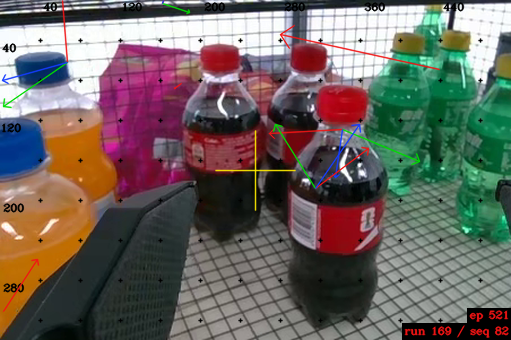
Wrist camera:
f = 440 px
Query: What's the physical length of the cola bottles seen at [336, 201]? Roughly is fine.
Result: The longest measurement of the cola bottles seen at [336, 201] is around 152 mm.
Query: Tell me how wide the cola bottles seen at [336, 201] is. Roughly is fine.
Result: The width across the cola bottles seen at [336, 201] works out to 58 mm.
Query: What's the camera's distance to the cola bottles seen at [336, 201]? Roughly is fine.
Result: The cola bottles seen at [336, 201] appears at a camera distance of 256 mm.
